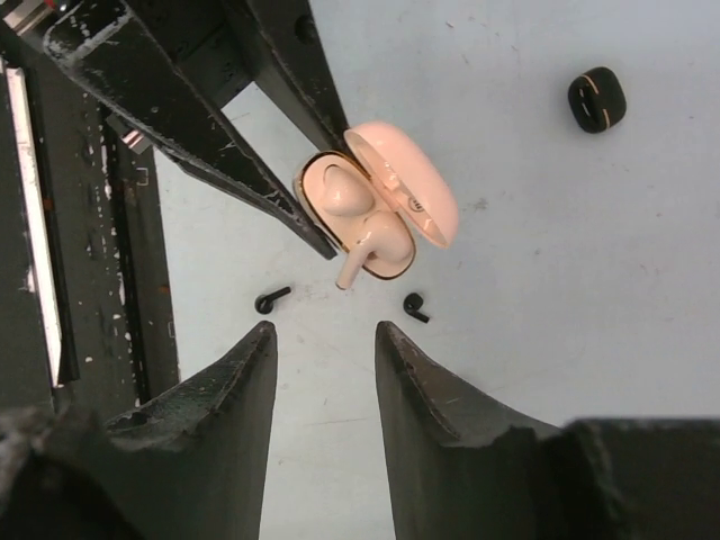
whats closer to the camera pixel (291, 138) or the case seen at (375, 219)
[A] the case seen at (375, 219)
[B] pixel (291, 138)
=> A
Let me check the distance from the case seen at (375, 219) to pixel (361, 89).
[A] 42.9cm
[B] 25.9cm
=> B
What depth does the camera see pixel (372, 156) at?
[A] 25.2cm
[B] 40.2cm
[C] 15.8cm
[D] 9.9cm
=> C
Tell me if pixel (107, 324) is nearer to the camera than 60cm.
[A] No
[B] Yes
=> B
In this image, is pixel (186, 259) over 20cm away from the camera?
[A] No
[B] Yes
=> B
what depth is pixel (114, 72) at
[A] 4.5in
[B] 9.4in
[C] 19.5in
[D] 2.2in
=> A
